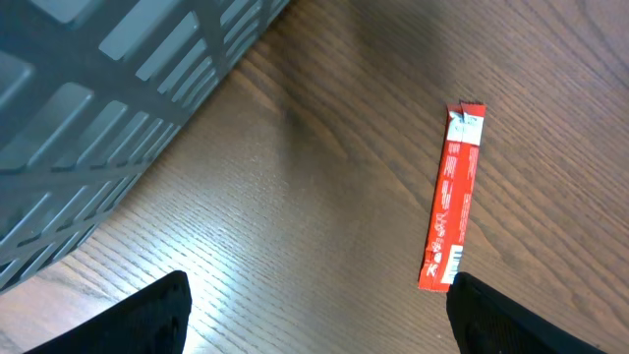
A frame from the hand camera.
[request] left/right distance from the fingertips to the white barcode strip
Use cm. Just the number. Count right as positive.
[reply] 11.3
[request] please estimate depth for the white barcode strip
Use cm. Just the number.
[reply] 25.9
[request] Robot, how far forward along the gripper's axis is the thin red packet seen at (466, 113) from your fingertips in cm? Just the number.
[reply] 18.9
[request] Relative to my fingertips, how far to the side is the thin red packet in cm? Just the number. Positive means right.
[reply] 12.4
